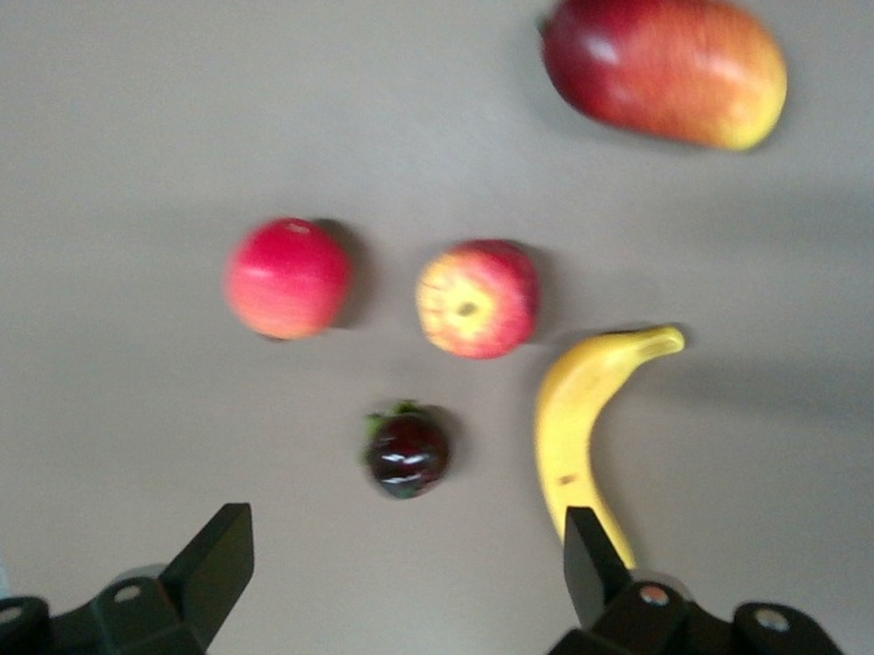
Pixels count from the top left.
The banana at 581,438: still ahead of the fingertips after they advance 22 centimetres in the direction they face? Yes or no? no
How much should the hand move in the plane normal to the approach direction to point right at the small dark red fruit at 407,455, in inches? Move 0.5 inches to the left and 1.4 inches down.
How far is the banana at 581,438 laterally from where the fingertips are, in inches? It's 3.8 inches to the right.
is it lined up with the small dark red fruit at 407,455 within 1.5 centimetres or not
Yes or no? no
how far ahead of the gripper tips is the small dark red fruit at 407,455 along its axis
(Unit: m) It's 0.185 metres.
